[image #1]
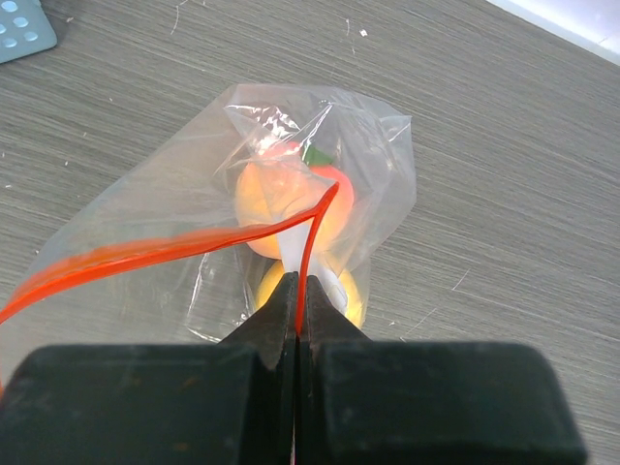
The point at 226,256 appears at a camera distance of 12.4 inches.
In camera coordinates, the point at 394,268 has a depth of 13.5 inches.
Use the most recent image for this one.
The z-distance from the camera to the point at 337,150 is 13.9 inches.
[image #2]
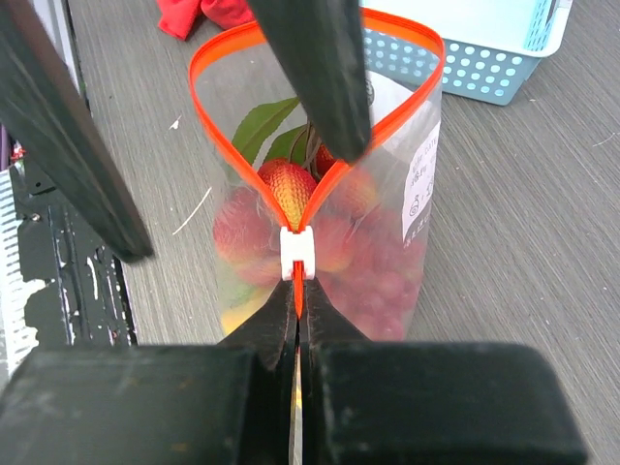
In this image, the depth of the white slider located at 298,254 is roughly 4.6 inches.
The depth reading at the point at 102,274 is 16.1 inches.
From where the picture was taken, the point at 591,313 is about 13.5 inches away.
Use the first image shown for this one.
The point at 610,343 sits 15.2 inches from the camera.
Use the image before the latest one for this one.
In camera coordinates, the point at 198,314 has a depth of 12.0 inches.
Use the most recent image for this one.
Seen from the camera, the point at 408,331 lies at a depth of 14.0 inches.
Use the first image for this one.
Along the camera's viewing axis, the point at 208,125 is 12.8 inches out.
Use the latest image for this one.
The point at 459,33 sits 18.2 inches from the camera.
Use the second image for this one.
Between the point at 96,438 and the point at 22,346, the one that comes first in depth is the point at 96,438.
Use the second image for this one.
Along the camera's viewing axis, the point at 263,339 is 3.3 inches out.
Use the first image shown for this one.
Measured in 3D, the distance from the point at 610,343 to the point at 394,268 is 9.8 inches.
